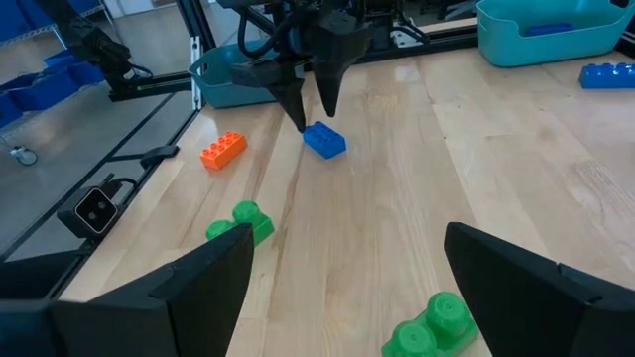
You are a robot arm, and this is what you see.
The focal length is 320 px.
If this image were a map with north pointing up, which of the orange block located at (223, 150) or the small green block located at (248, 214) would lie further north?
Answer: The orange block.
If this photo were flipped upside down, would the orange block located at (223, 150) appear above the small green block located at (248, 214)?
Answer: No.
